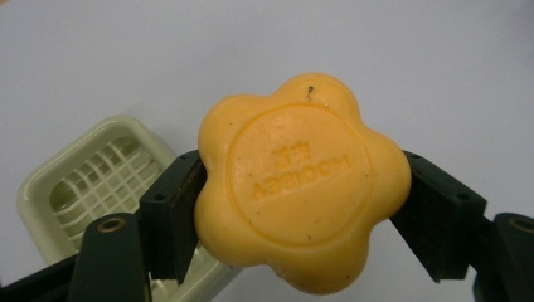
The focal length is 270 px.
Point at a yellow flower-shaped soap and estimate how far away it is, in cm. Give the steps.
Pixel: (309, 181)
Endpoints: (266, 264), (333, 78)
Span in the image = √((333 - 266)² + (264 - 78)²) = 198 px
True span ≈ 5.4 cm
Depth = focal length · true span / span in the image = 270 · 5.4 / 198 = 7.4 cm
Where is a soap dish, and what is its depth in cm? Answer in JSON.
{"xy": [90, 184], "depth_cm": 17.7}
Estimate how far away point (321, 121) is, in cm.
7.0
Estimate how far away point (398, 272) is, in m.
0.167
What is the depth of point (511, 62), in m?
0.214
